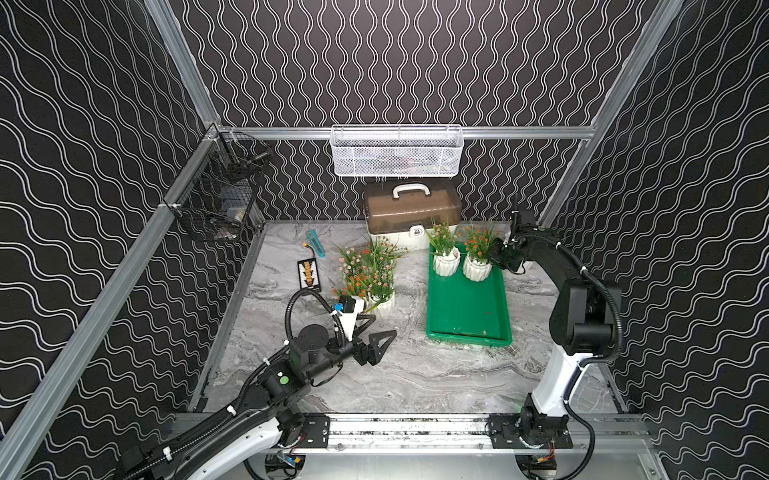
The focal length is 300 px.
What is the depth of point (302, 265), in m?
1.07
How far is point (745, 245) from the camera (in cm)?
54.5
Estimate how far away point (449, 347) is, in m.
0.90
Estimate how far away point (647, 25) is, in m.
0.74
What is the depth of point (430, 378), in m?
0.85
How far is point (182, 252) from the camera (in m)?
0.80
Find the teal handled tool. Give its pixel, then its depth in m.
(320, 249), 1.129 m
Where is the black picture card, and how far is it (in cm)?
(310, 283), 102.2 cm
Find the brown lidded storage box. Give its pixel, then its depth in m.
(403, 210), 0.968 m
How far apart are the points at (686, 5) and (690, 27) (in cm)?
6.4
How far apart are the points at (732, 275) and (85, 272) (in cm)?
119.1
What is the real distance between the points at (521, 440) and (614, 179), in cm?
77.7
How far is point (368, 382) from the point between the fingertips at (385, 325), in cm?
22.8
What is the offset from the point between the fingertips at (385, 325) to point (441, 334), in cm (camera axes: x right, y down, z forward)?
16.1, 6.3, 14.9
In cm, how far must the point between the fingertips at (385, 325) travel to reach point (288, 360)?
22.9
